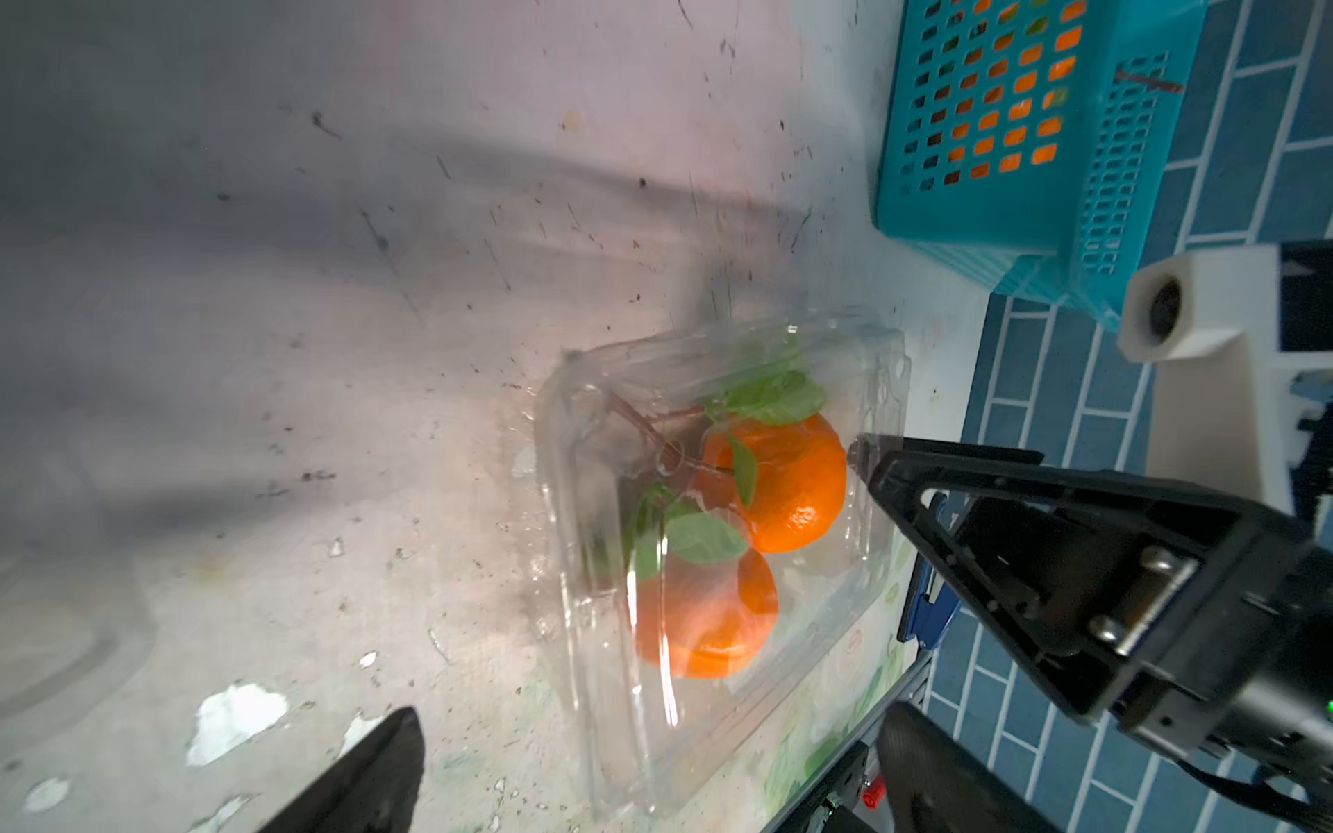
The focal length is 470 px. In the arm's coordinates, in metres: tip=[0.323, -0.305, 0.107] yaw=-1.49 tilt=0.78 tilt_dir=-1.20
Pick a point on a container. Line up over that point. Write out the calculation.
Container: pixel (664, 421)
Where the gripper would land: (468, 548)
Error right in the image ≈ 0.086 m
Error up in the image ≈ 0.029 m
Image right, in the arm's axes = (cos(yaw), sin(yaw)) = (cos(-1.49), sin(-1.49)) = (0.081, -0.997)
Image up, in the arm's axes = (-sin(yaw), cos(yaw)) = (0.997, 0.081)
Move = error right · image right + error up · image up = 0.086 · (0.081, -0.997) + 0.029 · (0.997, 0.081) = (0.036, -0.083) m
Goal = tip + move = (0.323, -0.305) + (0.036, -0.083) = (0.359, -0.388) m
Length of the move = √(0.036² + (-0.083)²) = 0.090 m
Lined up before the move (within 0.02 m)? 0.090 ≥ 0.02, so no
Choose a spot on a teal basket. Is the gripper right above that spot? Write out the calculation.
Teal basket: pixel (1038, 91)
Where the gripper would land: (468, 548)
Error right in the image ≈ 0.249 m
Error up in the image ≈ 0.163 m
Image right, in the arm's axes = (cos(yaw), sin(yaw)) = (cos(-1.49), sin(-1.49)) = (0.081, -0.997)
Image up, in the arm's axes = (-sin(yaw), cos(yaw)) = (0.997, 0.081)
Move = error right · image right + error up · image up = 0.249 · (0.081, -0.997) + 0.163 · (0.997, 0.081) = (0.183, -0.235) m
Goal = tip + move = (0.323, -0.305) + (0.183, -0.235) = (0.506, -0.540) m
Length of the move = √(0.183² + (-0.235)²) = 0.298 m
Lined up (within 0.02 m)? 0.298 ≥ 0.02, so no
